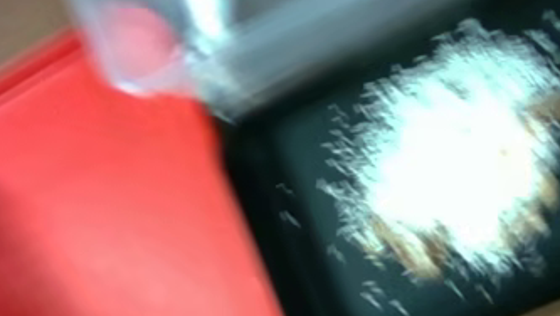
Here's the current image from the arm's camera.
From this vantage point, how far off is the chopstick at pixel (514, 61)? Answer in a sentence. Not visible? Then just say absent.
absent
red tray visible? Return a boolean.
True
